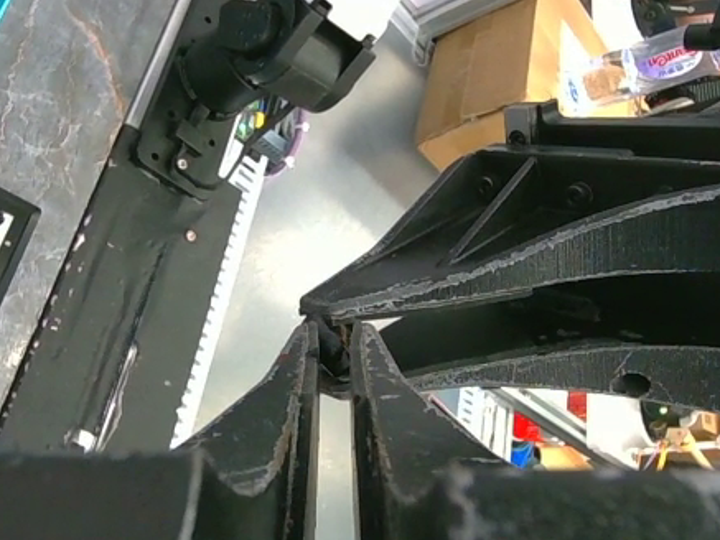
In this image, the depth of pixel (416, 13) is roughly 794 mm.
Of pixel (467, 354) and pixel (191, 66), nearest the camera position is pixel (467, 354).
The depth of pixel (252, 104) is 552 mm.
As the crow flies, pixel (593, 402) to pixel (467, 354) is 834 mm.
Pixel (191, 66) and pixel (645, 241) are 409 mm apart.
